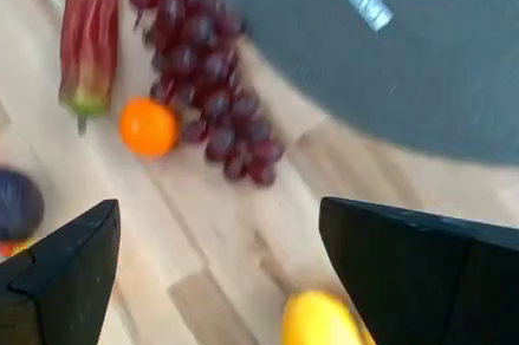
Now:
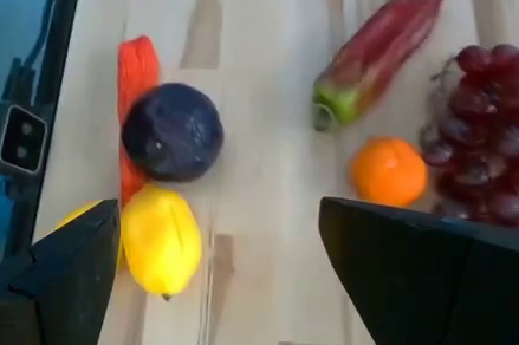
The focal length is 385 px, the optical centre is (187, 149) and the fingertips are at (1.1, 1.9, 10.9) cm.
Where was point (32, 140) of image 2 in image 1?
out of view
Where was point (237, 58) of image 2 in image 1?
[17, 105]
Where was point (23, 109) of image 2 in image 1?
out of view
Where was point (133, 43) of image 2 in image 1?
out of view
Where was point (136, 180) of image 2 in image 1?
[5, 247]
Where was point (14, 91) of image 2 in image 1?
out of view
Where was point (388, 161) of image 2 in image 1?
[132, 126]
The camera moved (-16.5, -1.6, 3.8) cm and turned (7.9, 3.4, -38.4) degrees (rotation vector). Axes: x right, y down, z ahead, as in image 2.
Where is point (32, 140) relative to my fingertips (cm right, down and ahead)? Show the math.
Match in image 1: out of view, so can't triangulate
Depth by eye: about 28.3 cm
Right of the camera = (x - centre x) * depth / focal length = (32 - 187) * 28.3 / 385 = -11.4 cm
Down from the camera = (y - centre y) * depth / focal length = (140 - 149) * 28.3 / 385 = -0.7 cm
Offset = (right, down, depth) - fingertips = (-11.4, -0.7, 28.3) - (1.1, 1.9, 10.9) = (-12.5, -2.6, 17.4) cm
Would closing now pinch that exact spot? no
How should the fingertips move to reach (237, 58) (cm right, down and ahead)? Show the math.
Match in image 1: (17, 105)
Lens distortion: small
Without the rotation = (17, 105) rotated by (-7.9, -3.4, 38.4) degrees = (43, 51)
Disparity in x = 43 - 237 = -194 px
Pixels from centre = 43 - 187 = -144 px
Depth = (focal length * move right - pixels from centre * move ahead) / disparity = (385 * (-16.5) - (-144) * 3.8) / (-194) = (-6352.5 - (-547.2)) / (-194) = -5805.3 / (-194) = 29.9 cm
Right of the camera = (x - centre x) * depth / focal length = (237 - 187) * 29.9 / 385 = 3.9 cm
Down from the camera = (y - centre y) * depth / focal length = (58 - 149) * 29.9 / 385 = -7.1 cm
Offset = (right, down, depth) - fingertips = (3.9, -7.1, 29.9) - (1.1, 1.9, 10.9) = (2.8, -9.0, 19.0) cm
Would closing now pinch that exact spot? no
